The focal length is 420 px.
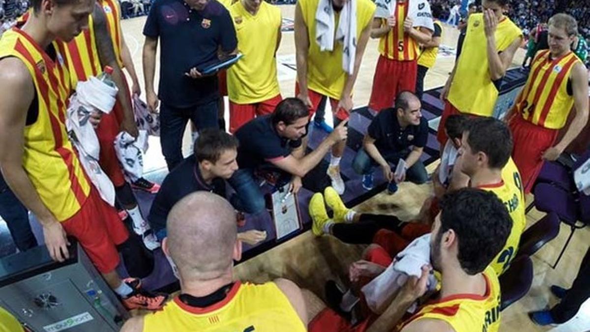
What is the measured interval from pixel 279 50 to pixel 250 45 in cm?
502

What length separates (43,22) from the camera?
4.90 feet

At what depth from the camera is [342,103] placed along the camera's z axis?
10.6 ft

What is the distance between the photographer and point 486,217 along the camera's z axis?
4.76 ft

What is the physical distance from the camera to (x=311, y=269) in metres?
2.82

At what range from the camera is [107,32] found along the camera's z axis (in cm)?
236

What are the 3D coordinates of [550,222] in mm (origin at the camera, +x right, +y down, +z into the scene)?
(1353, 296, 2217)

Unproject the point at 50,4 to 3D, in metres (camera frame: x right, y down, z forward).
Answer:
(-0.84, -0.56, 1.44)

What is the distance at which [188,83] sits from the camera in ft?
9.34

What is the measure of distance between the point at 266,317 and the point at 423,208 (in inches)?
83.4

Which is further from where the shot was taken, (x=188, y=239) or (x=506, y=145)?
(x=506, y=145)

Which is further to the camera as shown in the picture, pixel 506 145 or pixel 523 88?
pixel 523 88

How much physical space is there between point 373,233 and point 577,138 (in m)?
2.95

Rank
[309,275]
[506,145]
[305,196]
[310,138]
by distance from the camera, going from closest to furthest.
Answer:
1. [506,145]
2. [309,275]
3. [305,196]
4. [310,138]

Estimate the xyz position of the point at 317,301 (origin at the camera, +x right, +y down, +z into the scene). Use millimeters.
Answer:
(125, 742, 2301)

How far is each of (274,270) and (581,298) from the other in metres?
1.80

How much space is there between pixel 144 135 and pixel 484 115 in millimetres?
2598

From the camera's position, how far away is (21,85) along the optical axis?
4.71ft

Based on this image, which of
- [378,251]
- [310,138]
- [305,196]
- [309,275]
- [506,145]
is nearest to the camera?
[506,145]

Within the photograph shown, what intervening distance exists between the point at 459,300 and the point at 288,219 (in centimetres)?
161

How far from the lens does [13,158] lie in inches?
59.9

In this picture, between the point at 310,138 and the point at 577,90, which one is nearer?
the point at 577,90

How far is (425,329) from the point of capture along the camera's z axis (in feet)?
4.27
